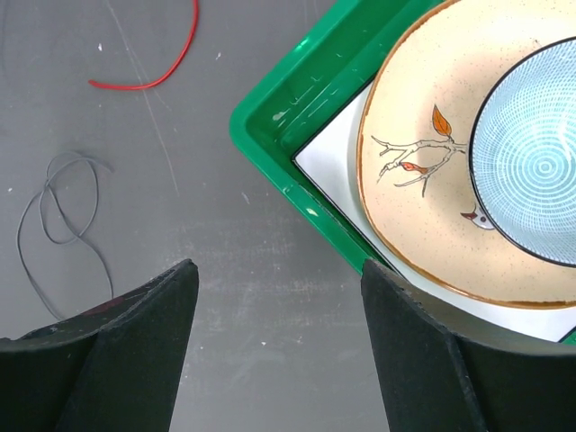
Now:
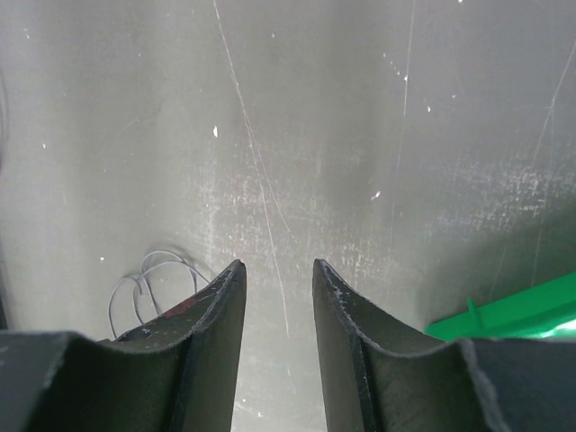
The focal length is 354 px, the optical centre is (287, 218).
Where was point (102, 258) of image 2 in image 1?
[10, 189]
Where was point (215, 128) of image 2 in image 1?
[102, 46]
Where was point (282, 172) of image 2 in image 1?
[153, 63]
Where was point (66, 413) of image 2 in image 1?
on the gripper
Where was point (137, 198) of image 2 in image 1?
[42, 121]
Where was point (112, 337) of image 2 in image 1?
[22, 269]
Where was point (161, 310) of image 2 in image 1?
[68, 217]
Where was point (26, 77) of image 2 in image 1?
out of view
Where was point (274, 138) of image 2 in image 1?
[145, 40]
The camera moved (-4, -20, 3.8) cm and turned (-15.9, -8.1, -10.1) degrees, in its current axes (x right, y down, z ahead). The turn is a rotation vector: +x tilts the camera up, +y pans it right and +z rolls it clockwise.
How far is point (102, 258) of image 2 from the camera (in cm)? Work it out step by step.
Match in image 1: (10, 189)
Lens distortion: small
Without the rotation = (10, 189) rotated by (15.9, 8.1, 10.1) degrees = (83, 49)
Shift in y = 49 − 258 = -209 px
Pixels from centre = 49 − 218 = -169 px
Depth = (focal length × move down − pixels from centre × move ahead) ÷ shift = (354 × (-20) − (-169) × 3.8) ÷ (-209) = (-7080 − (-642.2)) ÷ (-209) = -6437.8 ÷ (-209) = 30.8 cm
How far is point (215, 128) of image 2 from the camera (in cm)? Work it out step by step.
Match in image 1: (102, 46)
Lens distortion: small
Without the rotation = (102, 46) rotated by (15.9, 8.1, 10.1) degrees = (177, -114)
Shift in y = -114 − 128 = -242 px
Pixels from centre = -114 − 218 = -332 px
Depth = (focal length × move down − pixels from centre × move ahead) ÷ shift = (354 × (-20) − (-332) × 3.8) ÷ (-242) = (-7080 − (-1261.6)) ÷ (-242) = -5818.4 ÷ (-242) = 24.0 cm
